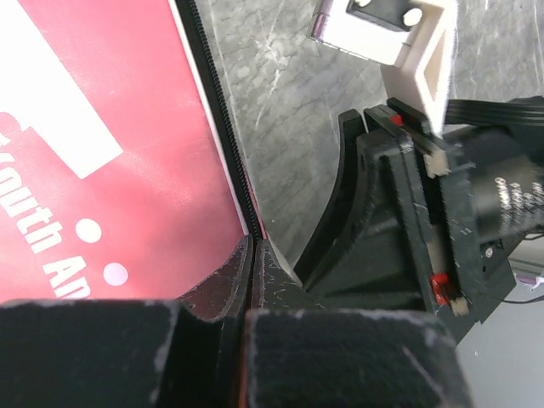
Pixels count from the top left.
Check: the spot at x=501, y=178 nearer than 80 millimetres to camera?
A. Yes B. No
B
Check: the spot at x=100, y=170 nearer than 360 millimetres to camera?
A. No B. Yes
B
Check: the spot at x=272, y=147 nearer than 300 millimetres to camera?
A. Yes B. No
A
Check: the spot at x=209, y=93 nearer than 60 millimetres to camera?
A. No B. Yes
A
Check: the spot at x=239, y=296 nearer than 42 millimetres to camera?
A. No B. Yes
A
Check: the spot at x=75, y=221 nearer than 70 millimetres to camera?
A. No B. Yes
A
